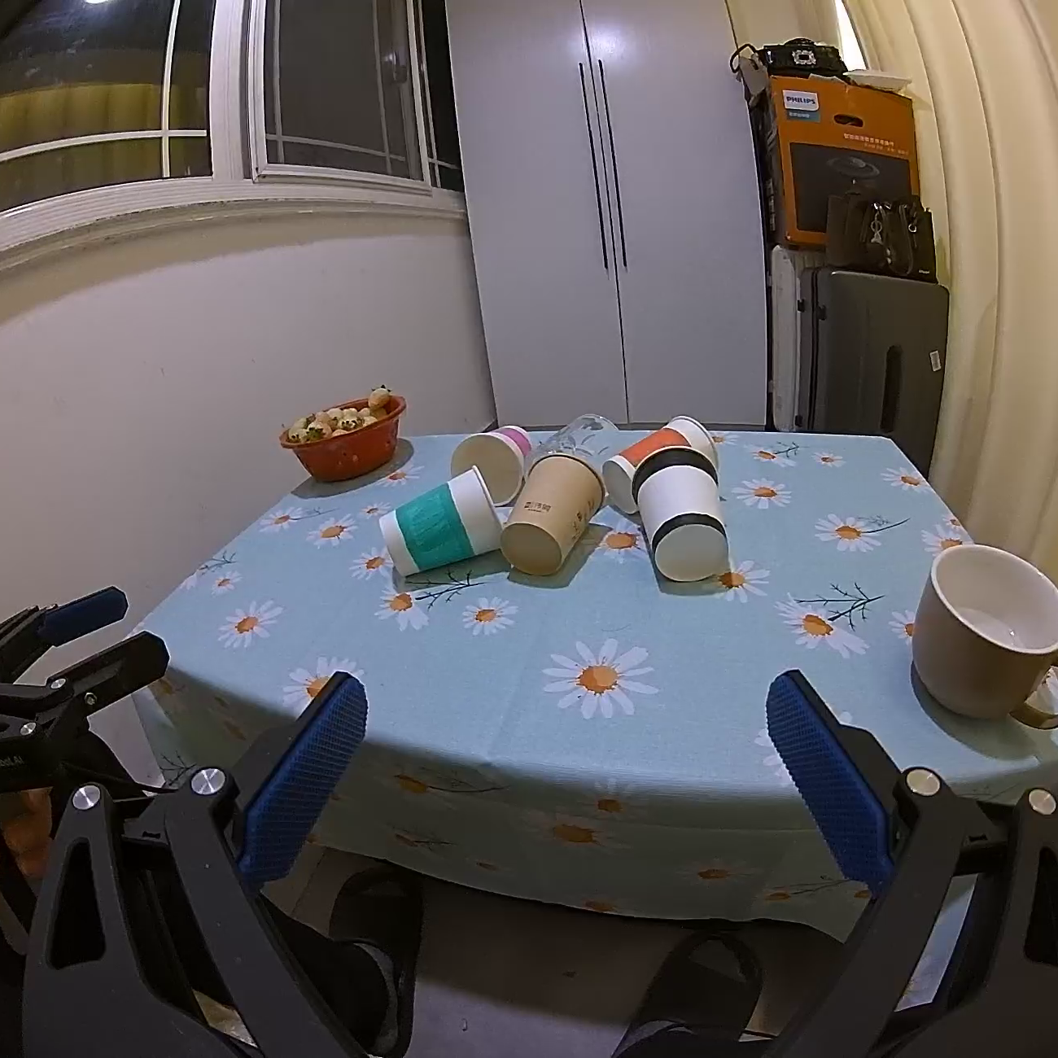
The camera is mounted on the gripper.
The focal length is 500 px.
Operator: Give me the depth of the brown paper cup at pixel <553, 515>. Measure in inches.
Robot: 14.4in
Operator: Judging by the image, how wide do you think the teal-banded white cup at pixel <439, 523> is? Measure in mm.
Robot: 61mm
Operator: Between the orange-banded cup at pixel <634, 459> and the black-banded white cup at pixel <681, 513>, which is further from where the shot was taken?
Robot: the orange-banded cup
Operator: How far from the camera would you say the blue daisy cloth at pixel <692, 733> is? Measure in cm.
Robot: 24.3cm
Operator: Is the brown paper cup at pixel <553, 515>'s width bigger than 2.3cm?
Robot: yes
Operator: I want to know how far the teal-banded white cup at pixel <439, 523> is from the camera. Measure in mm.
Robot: 377mm
